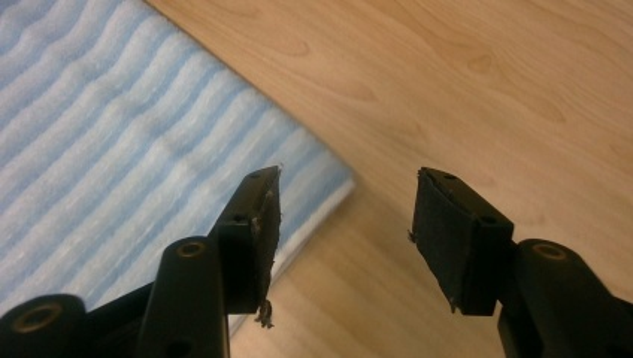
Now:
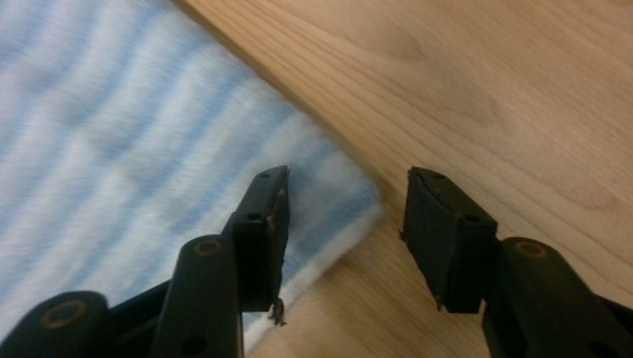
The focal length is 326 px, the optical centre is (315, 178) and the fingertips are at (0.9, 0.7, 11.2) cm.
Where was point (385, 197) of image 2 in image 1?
[359, 183]
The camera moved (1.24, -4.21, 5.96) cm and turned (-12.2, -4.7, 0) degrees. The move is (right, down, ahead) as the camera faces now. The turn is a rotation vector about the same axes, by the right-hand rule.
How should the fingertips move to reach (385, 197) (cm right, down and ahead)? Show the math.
In image 1: (359, 183)
Lens distortion: small
With the camera's turn undone = (359, 183) rotated by (12.2, 4.7, 0) degrees = (388, 112)
Parallax in y = 112 - 197 = -85 px
Pixels from centre = 112 - 178 = -66 px
Depth = (focal length × move down - pixels from centre × move ahead) / parallax = (326 × (-4.21) - (-66) × 5.96) / (-85) = (-1372.46 - (-393.36)) / (-85) = -979.1 / (-85) = 11.5 cm
Right of the camera = (x - centre x) × depth / focal length = (385 - 315) × 11.5 / 326 = 2.5 cm
Down from the camera = (y - centre y) × depth / focal length = (197 - 178) × 11.5 / 326 = 0.7 cm
Offset = (right, down, depth) - fingertips = (2.5, 0.7, 11.5) - (0.9, 0.7, 11.2) = (1.6, 0.0, 0.3) cm
Is that point where the fingertips would close? yes
